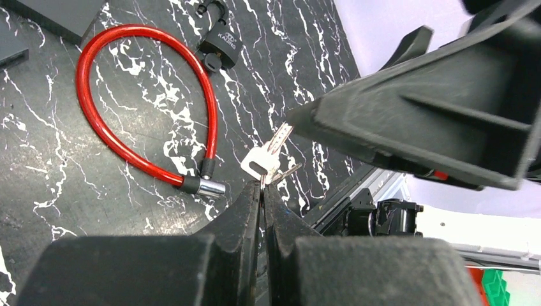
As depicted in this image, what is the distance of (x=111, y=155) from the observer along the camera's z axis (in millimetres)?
319

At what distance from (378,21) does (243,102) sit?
1.403 ft

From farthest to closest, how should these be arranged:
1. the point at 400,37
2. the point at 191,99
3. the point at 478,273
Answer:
the point at 478,273
the point at 400,37
the point at 191,99

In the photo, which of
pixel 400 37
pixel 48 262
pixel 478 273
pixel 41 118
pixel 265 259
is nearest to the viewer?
pixel 48 262

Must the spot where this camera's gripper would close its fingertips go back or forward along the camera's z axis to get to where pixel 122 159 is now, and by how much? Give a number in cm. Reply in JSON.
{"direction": "forward", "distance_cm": 17.6}

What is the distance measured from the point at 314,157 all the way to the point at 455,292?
1.701 feet

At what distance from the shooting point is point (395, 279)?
0.100 feet

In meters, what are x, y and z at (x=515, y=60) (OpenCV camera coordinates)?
(0.105, -0.040, 0.115)

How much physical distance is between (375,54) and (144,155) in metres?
0.595

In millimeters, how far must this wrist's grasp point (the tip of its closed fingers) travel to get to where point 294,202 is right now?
354

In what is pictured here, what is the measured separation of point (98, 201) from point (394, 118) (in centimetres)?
31.3

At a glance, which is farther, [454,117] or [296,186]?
[296,186]

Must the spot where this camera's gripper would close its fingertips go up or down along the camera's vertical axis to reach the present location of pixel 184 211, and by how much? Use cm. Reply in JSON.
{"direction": "down", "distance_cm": 5.7}

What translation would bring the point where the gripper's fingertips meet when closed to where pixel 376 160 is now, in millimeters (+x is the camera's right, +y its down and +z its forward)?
(75, -15, 29)

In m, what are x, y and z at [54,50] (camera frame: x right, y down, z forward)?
(-0.230, -0.115, 0.297)

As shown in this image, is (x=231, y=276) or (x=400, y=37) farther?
(x=400, y=37)

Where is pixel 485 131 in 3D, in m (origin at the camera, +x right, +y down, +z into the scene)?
(0.092, -0.010, 0.114)

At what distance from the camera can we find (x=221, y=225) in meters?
0.086

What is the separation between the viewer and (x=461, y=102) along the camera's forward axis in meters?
0.115

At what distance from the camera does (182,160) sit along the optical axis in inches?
14.67

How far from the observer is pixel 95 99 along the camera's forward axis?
316 millimetres

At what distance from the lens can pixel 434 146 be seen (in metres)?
0.114

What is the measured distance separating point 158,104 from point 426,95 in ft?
1.072

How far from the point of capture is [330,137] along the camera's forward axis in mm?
169

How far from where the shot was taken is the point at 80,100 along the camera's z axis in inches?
11.86

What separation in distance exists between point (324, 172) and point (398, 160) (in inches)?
15.27
